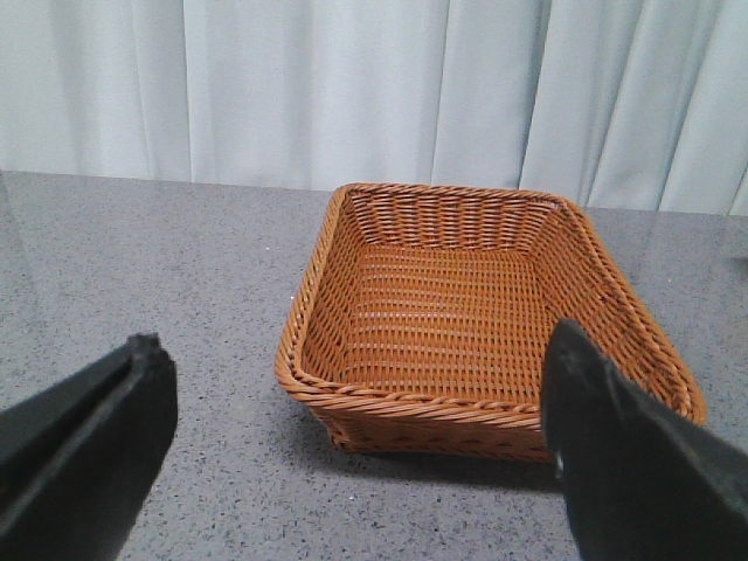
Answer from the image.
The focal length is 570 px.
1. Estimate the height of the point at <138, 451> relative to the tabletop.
roughly 7.9 inches
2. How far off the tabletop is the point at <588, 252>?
roughly 2.5 inches
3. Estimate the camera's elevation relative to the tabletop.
roughly 10.6 inches
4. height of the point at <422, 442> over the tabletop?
roughly 0.8 inches
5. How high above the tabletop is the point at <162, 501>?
roughly 0.0 inches
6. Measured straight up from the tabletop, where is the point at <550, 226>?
roughly 1.9 inches
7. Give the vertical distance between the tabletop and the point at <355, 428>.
roughly 1.3 inches
